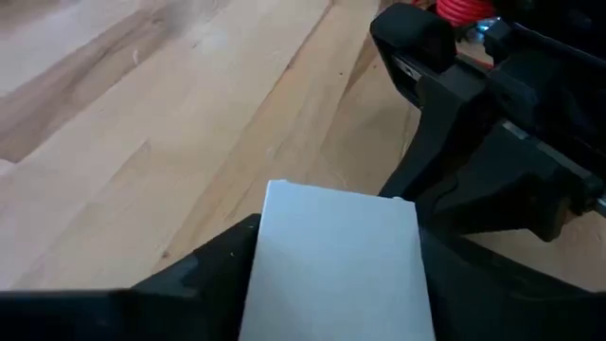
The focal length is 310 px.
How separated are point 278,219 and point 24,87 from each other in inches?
7.73

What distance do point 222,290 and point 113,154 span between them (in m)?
0.13

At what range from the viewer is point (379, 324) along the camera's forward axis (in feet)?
0.27

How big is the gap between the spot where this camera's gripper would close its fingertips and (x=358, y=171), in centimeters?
7.1

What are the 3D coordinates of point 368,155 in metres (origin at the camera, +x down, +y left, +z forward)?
(-0.010, -0.038, 0.183)

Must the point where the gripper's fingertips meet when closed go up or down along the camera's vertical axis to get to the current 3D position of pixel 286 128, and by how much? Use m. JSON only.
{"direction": "up", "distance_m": 0.047}

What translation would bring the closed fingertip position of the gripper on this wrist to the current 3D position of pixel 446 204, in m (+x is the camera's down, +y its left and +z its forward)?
(-0.006, -0.051, 0.024)

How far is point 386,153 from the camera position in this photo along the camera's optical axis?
186 mm

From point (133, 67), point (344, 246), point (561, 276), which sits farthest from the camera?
point (133, 67)

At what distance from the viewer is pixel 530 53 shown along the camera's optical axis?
12.2cm

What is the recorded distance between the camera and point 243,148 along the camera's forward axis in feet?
0.57

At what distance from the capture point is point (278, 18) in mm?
272

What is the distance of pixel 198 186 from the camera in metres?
0.16

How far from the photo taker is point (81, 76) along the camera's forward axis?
0.20 meters

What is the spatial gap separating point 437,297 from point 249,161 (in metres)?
0.12

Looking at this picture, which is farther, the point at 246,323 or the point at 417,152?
the point at 417,152

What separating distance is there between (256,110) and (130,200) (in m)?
0.09

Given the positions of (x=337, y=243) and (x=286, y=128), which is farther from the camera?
(x=286, y=128)

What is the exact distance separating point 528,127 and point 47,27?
31.1 centimetres

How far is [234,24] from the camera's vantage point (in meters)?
0.26

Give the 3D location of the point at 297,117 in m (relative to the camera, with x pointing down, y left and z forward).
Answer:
(-0.035, 0.005, 0.196)

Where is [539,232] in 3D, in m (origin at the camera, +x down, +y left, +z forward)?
(0.026, -0.103, 0.133)

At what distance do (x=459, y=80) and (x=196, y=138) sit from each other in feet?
0.46

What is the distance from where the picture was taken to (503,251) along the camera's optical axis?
6.12 inches

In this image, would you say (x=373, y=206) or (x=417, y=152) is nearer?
(x=373, y=206)

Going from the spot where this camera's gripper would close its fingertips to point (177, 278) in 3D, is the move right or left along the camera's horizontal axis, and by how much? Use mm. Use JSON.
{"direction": "left", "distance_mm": 36}

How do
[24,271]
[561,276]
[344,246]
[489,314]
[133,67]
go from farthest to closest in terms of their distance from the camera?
1. [133,67]
2. [561,276]
3. [24,271]
4. [344,246]
5. [489,314]
